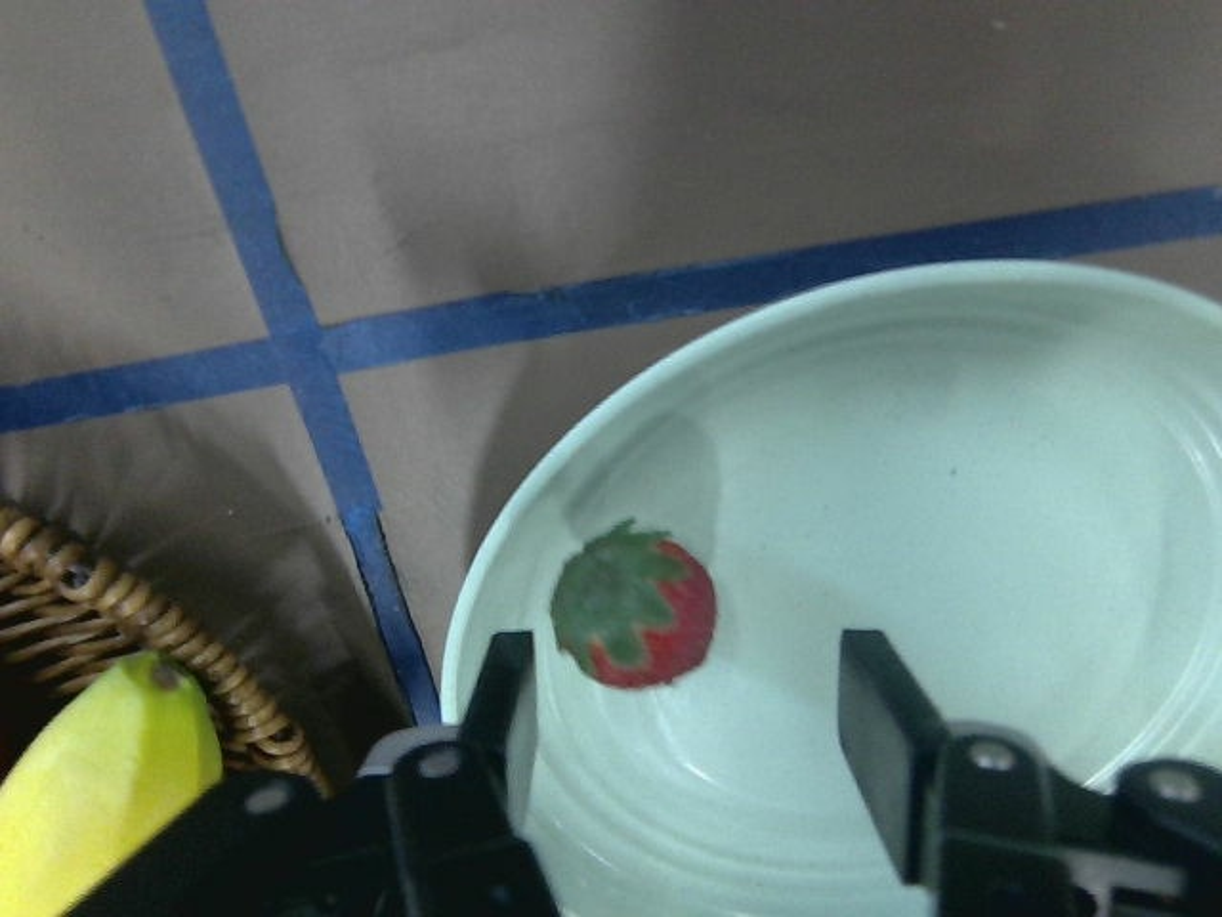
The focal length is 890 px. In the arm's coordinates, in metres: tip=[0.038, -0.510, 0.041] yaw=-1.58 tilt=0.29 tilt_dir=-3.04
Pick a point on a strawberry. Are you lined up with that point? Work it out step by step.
Strawberry: at (634, 602)
Going straight down, the gripper lands at: (685, 626)
Offset right in the picture ≈ -0.009 m
Offset up in the picture ≈ 0.005 m
Picture right, in the arm's axes = (cos(yaw), sin(yaw)) = (cos(-1.58), sin(-1.58)) = (-0.009, -1.000)
Picture up, in the arm's axes = (-sin(yaw), cos(yaw)) = (1.000, -0.009)
Move = offset right * picture right + offset up * picture up = -0.009 * (-0.009, -1.000) + 0.005 * (1.000, -0.009) = (0.005, 0.009) m
Target = tip + move = (0.038, -0.510) + (0.005, 0.009) = (0.043, -0.501) m
Distance to move = sqrt(0.005^2 + 0.009^2) = 0.010 m
Lined up (within 0.02 m)? 0.010 < 0.02, so yes
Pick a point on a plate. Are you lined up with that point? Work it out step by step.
Plate: at (961, 459)
Going straight down, the gripper lands at: (685, 626)
Offset right in the picture ≈ 0.058 m
Offset up in the picture ≈ 0.021 m
Picture right, in the arm's axes = (cos(yaw), sin(yaw)) = (cos(-1.58), sin(-1.58)) = (-0.009, -1.000)
Picture up, in the arm's axes = (-sin(yaw), cos(yaw)) = (1.000, -0.009)
Move = offset right * picture right + offset up * picture up = 0.058 * (-0.009, -1.000) + 0.021 * (1.000, -0.009) = (0.020, -0.058) m
Target = tip + move = (0.038, -0.510) + (0.020, -0.058) = (0.058, -0.568) m
Distance to move = sqrt(0.020^2 + (-0.058)^2) = 0.061 m
Lined up (within 0.02 m)? 0.061 >= 0.02, so no
